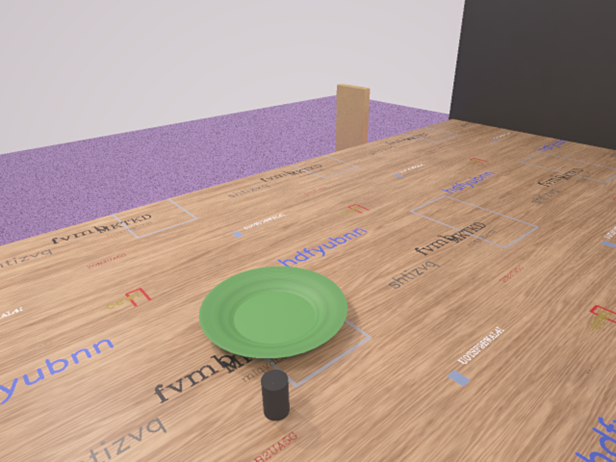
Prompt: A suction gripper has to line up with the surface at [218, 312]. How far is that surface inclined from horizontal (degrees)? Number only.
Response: 20

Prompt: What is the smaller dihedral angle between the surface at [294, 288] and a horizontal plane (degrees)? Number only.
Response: 29

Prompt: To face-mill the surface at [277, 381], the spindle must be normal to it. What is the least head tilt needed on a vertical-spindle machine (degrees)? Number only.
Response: 0

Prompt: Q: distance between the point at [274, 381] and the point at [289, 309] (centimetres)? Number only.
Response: 12.1

